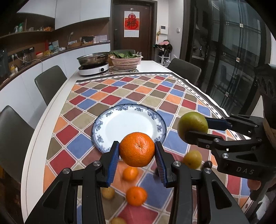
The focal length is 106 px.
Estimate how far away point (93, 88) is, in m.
0.53
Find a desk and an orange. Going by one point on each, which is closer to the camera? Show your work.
Desk: at (57, 96), depth ~ 47.4 cm
Orange: at (137, 149), depth ~ 9.7 cm
Comparison: 9.7 < 47.4
Closer to the camera: orange
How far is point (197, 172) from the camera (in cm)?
6.7
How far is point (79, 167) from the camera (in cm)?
21.3
